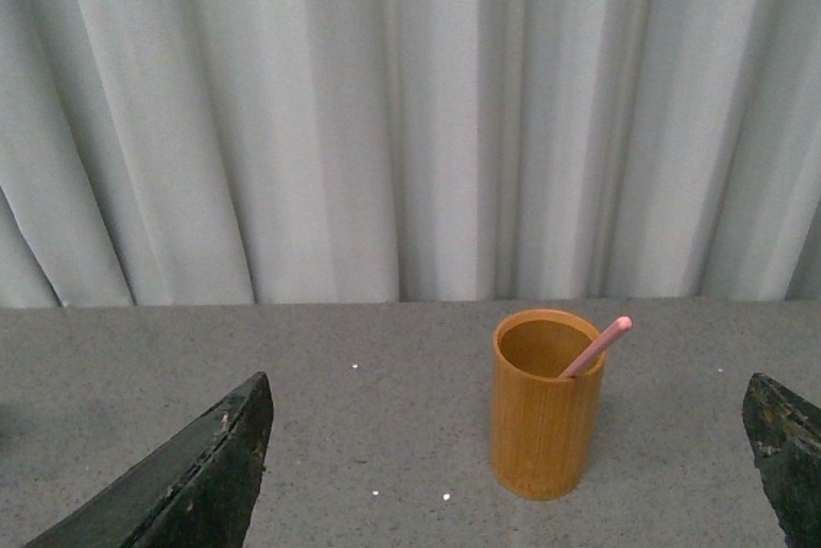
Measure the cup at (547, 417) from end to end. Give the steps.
Actual size ≈ 14.7 cm
Opposite edges: (545, 499), (550, 310)
Size in pixels = √((550 - 545)² + (499 - 310)²) = 189 px
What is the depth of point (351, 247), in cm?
63.7
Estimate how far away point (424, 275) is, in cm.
69.9
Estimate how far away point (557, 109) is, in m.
0.59
